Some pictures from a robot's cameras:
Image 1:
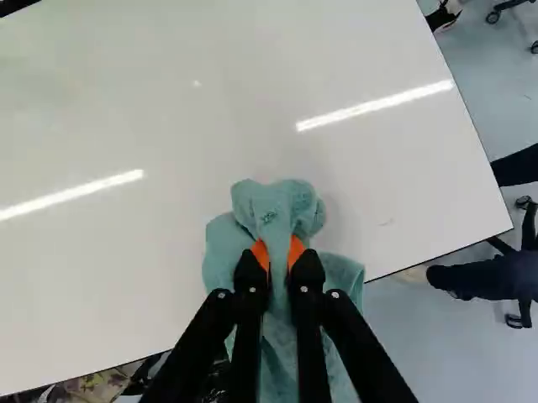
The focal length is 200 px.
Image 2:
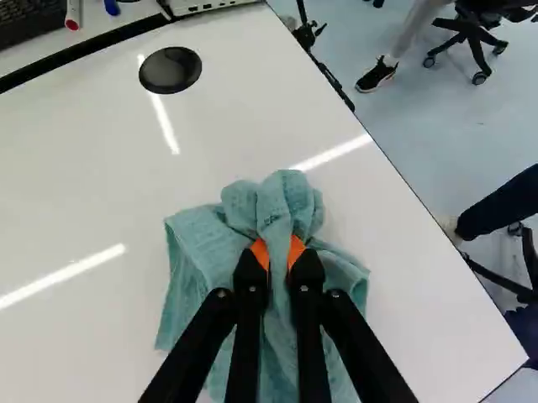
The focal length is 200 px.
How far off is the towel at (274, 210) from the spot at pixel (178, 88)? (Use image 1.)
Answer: Around 272 mm.
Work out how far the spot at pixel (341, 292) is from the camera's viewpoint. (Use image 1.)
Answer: Around 125 mm.
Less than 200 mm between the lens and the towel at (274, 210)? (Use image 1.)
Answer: Yes.
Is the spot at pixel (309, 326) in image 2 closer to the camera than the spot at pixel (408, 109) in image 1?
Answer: Yes.
